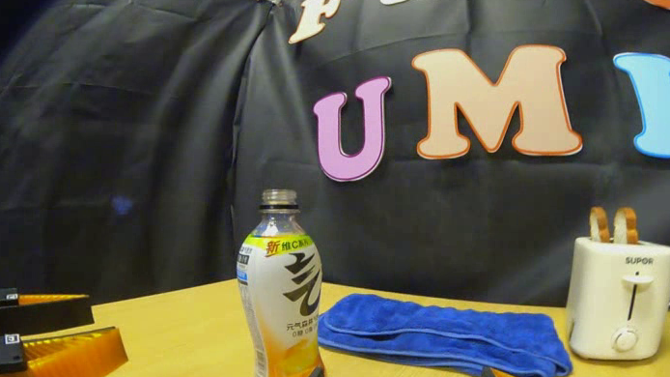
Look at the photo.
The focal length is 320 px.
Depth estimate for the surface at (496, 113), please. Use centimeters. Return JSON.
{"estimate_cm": 62.1}
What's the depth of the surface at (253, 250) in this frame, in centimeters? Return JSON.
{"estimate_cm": 20.6}
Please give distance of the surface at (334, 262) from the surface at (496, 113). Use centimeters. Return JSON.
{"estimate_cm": 62.4}
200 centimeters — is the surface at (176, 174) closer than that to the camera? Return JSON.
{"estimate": true}
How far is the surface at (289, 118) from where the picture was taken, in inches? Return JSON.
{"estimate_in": 42.2}
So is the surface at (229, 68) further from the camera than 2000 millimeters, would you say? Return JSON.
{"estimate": false}
